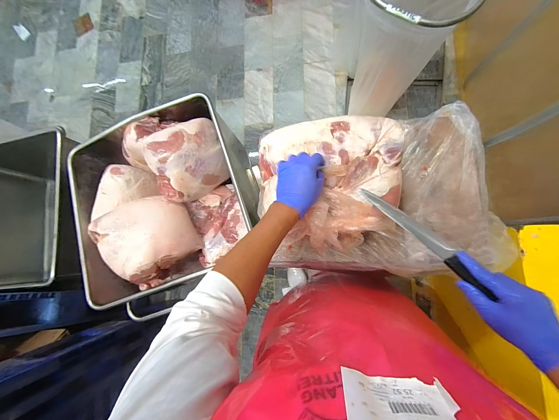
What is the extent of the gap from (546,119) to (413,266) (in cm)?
92.2

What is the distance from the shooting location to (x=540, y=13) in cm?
90.9

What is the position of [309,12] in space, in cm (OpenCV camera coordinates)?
(19.0, -125.0, 154.3)

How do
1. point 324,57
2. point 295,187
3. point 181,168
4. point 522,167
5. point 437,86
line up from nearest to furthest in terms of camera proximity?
point 295,187
point 181,168
point 522,167
point 437,86
point 324,57

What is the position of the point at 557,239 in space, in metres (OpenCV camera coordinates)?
(0.751, 0.079, 0.657)

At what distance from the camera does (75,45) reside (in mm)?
1709

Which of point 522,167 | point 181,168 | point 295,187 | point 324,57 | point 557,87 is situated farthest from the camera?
point 324,57

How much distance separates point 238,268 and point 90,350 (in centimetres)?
88.7

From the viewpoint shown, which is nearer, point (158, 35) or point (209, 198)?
point (209, 198)

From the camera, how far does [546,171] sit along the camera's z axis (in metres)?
1.02

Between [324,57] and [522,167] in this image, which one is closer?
[522,167]

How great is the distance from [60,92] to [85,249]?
4.798 ft

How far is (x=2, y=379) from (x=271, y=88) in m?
1.66

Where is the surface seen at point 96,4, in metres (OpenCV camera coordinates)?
(-1.316, -1.470, 1.743)

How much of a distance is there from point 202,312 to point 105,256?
64.3cm

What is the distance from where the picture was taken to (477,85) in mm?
1259

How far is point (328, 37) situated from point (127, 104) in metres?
1.40

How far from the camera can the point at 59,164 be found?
0.98 meters

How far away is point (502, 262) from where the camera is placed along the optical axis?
24.25 inches

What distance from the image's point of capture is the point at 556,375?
0.33 m

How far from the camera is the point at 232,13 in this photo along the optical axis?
1.61 metres

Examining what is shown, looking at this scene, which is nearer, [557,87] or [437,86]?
[557,87]

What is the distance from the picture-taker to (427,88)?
54.22 inches
